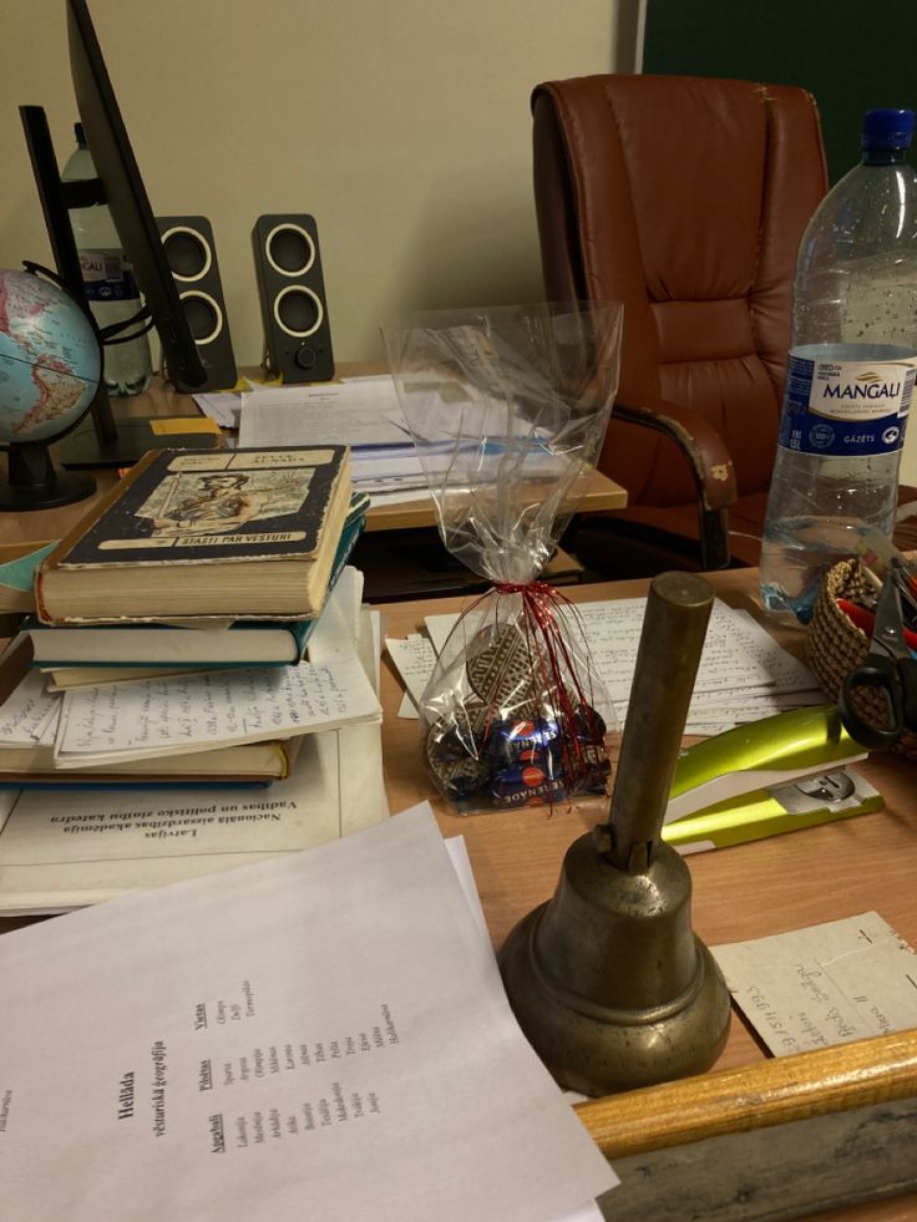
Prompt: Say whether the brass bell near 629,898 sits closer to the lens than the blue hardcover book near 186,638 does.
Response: Yes.

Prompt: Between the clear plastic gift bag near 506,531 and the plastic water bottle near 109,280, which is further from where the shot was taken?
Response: The plastic water bottle.

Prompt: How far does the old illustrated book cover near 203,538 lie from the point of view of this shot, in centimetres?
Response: 62.5 centimetres.

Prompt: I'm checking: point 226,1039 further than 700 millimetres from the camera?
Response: No.

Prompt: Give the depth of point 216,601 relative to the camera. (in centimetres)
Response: 60.3 centimetres.

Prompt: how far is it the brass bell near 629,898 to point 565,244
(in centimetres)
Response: 102.7 centimetres.

